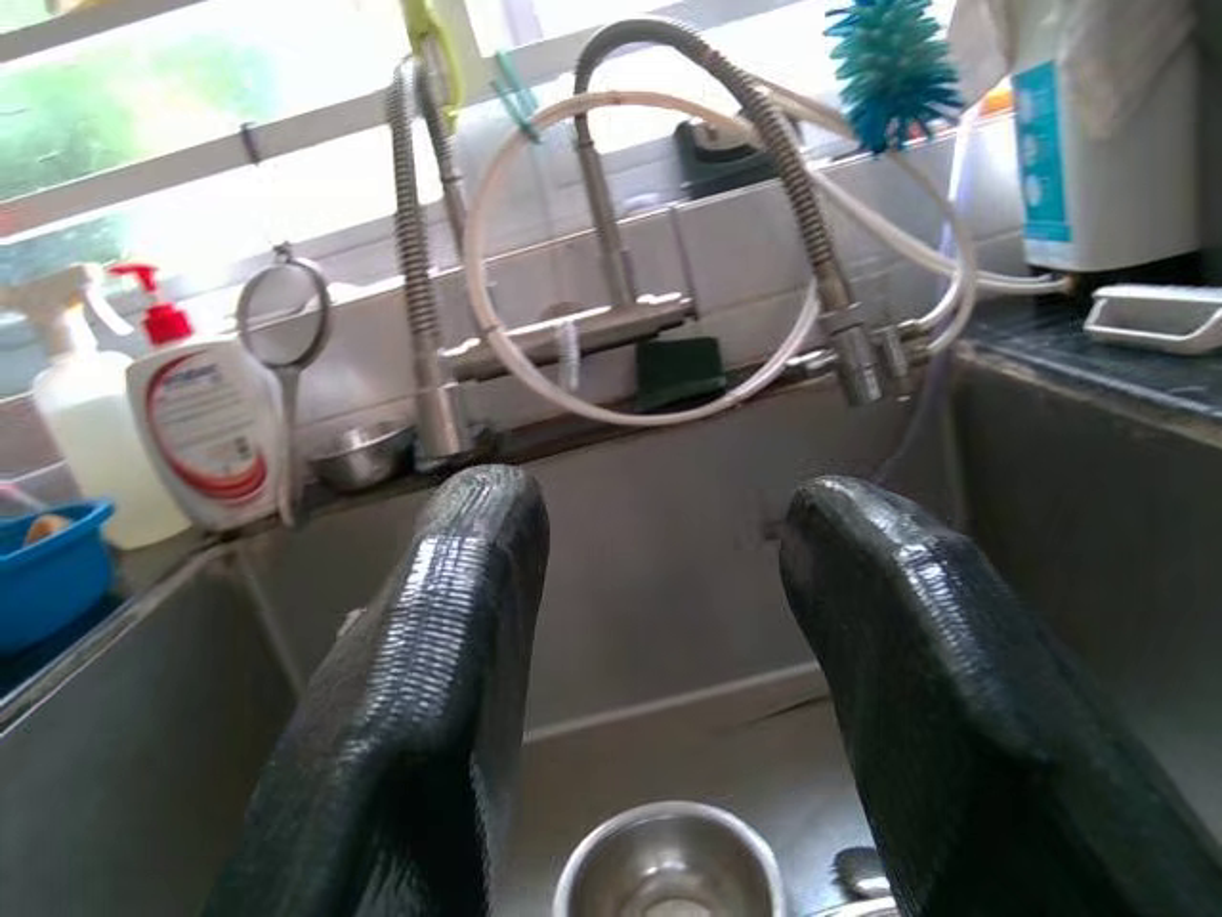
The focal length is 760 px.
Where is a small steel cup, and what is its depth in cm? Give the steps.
Location: (669, 872)
Edges: (569, 858), (776, 858)
Size in pixels = 776 - 569 = 207 px
Real size ≈ 11.1 cm
Distance = focal length · real size / size in pixels = 760 · 11.1 / 207 = 40.8 cm
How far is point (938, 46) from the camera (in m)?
0.37
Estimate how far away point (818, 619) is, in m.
0.09
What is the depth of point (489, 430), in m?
0.53
